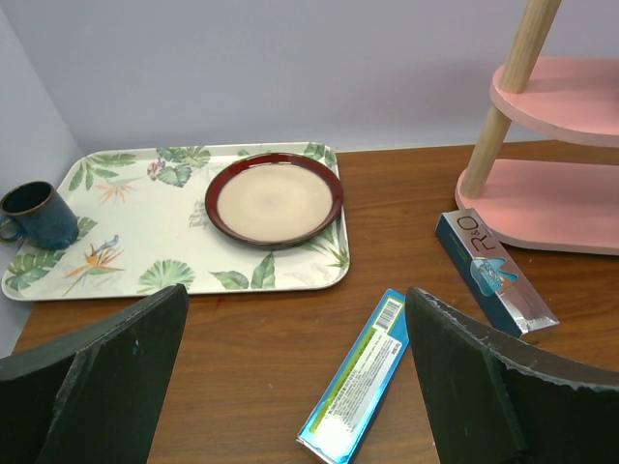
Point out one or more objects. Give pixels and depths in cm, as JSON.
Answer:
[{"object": "teal carton", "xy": [372, 377], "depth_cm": 36.4}, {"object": "wooden shelf post", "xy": [519, 68], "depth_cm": 40.2}]

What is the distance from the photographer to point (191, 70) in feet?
1.92

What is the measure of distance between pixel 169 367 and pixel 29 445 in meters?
0.07

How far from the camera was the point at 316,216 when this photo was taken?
547 mm

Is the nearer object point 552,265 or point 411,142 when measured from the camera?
point 552,265

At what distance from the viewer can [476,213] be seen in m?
0.51

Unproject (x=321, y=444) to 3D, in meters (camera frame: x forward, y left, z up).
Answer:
(0.326, -0.005, -0.182)

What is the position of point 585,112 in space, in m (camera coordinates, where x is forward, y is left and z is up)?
(0.393, -0.285, 0.129)

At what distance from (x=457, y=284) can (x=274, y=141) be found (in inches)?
15.96

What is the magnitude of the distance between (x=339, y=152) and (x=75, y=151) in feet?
1.54

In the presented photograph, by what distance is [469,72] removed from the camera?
0.62 meters

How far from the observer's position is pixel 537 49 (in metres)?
0.39

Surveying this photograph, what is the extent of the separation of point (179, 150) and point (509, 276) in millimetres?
559

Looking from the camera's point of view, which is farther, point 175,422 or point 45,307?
point 45,307

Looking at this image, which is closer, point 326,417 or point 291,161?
point 326,417

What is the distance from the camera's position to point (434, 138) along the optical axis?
708mm

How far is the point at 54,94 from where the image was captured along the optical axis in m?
0.60

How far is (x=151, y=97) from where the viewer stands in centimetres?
61.3
